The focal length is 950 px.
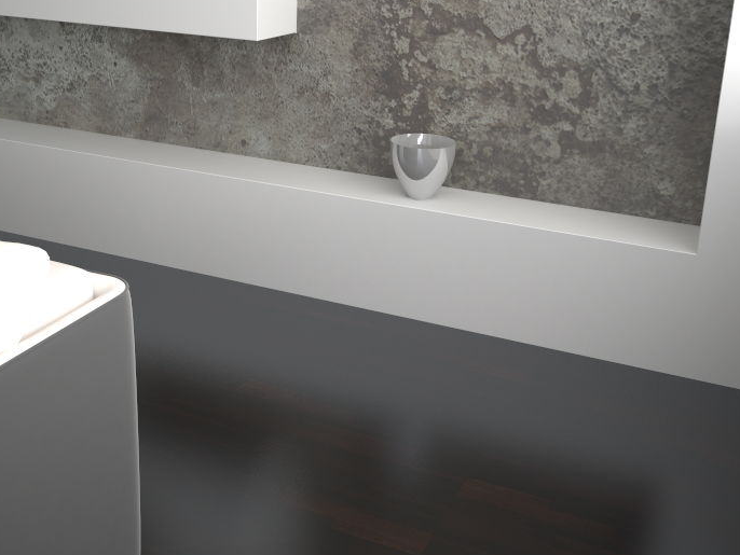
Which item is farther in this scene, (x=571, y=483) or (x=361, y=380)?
(x=361, y=380)

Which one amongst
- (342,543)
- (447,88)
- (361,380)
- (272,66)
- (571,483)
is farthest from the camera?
(272,66)

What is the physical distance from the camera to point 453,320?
3.13 meters

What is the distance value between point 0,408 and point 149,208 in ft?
7.13

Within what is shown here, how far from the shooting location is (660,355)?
114 inches

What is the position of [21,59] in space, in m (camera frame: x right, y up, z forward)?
(-1.45, 0.90, 3.85)

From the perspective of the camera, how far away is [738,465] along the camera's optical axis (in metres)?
2.45

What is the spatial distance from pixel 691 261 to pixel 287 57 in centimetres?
155

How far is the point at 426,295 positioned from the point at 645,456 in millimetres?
928

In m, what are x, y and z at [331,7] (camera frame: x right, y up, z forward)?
(-0.13, 0.94, 3.23)

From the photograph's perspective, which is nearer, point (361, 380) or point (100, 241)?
point (361, 380)

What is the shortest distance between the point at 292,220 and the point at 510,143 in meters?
0.78

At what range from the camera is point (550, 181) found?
3.13 meters

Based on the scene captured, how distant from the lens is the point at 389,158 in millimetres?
3336

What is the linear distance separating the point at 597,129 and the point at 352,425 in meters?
1.25

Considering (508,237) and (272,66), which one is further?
(272,66)

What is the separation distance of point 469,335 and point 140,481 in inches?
48.1

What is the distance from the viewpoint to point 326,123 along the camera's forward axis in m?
3.39

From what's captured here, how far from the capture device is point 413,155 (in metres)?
3.01

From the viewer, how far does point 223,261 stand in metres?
3.42

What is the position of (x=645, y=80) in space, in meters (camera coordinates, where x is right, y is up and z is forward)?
(0.85, 0.61, 2.91)

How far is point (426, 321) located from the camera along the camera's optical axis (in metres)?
3.17

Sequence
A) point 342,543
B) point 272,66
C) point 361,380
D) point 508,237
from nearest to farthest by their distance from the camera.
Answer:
point 342,543 → point 361,380 → point 508,237 → point 272,66
